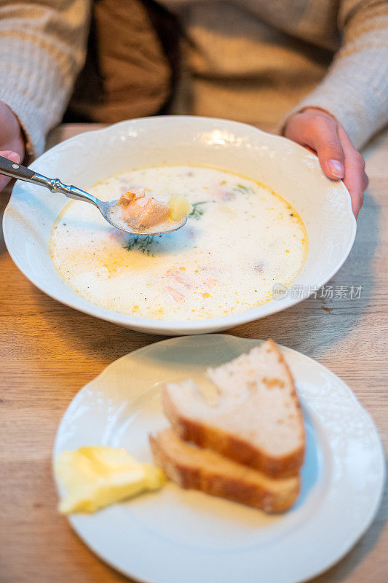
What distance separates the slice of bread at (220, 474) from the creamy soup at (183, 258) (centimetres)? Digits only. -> 18.2
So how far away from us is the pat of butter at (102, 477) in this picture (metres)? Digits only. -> 0.417
